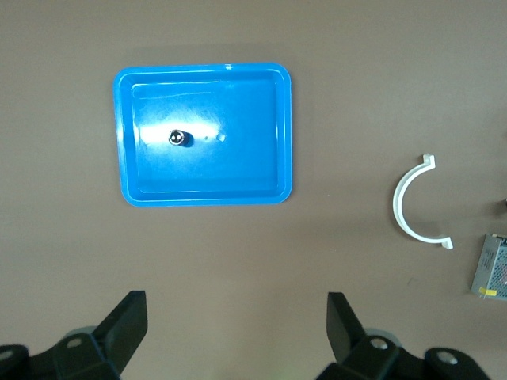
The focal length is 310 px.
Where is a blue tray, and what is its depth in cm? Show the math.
Position in the image: (203, 131)
Opposite edges: (117, 136), (291, 132)
Size in pixels = √((291 − 117)² + (136 − 132)²) = 174 px
Physical size ≈ 33.1 cm
Depth = focal length × physical size ÷ size in pixels = 310 × 33.1 ÷ 174 = 59.0 cm
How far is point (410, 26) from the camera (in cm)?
58.4
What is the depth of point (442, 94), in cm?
60.3
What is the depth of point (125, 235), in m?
0.637
